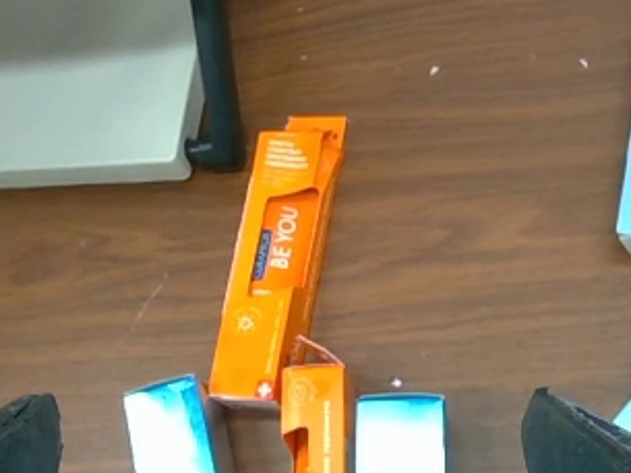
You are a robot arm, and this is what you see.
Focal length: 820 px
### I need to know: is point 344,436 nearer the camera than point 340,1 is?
Yes.

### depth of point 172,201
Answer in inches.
20.2 inches.

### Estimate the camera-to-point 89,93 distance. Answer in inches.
20.9 inches.

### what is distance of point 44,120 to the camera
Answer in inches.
21.0 inches.

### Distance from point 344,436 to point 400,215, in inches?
5.5 inches.

